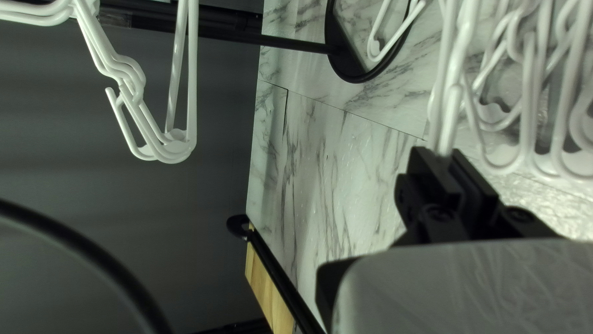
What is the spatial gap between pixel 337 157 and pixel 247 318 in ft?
2.523

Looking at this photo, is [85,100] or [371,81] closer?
[371,81]

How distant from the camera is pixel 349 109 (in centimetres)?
40.9

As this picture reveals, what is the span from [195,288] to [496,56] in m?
0.887

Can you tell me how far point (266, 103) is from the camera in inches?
25.95

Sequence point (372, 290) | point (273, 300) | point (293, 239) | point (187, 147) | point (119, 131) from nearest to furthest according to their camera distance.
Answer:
point (372, 290), point (187, 147), point (293, 239), point (273, 300), point (119, 131)

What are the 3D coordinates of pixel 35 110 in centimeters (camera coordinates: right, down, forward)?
(-51.1, -12.7, 66.1)

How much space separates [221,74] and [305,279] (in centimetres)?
50.0

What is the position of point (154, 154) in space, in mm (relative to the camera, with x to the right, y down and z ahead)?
(-130, -20, 310)

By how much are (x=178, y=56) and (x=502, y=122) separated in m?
0.254

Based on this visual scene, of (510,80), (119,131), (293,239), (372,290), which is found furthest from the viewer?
(119,131)

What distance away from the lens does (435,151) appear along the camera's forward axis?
0.146 m

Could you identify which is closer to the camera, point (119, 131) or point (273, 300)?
point (273, 300)

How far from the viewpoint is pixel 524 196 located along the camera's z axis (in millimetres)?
219

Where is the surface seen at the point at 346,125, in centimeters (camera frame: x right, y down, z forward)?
(6.0, -6.2, 41.4)

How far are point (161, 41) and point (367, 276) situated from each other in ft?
2.497

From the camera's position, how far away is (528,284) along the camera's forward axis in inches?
2.86

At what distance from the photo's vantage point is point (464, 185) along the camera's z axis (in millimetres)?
126

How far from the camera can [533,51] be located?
21.1cm

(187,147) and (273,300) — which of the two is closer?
(187,147)

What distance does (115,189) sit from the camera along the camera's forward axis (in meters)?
0.763

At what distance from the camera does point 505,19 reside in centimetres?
22.7

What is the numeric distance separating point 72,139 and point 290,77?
48.5 centimetres
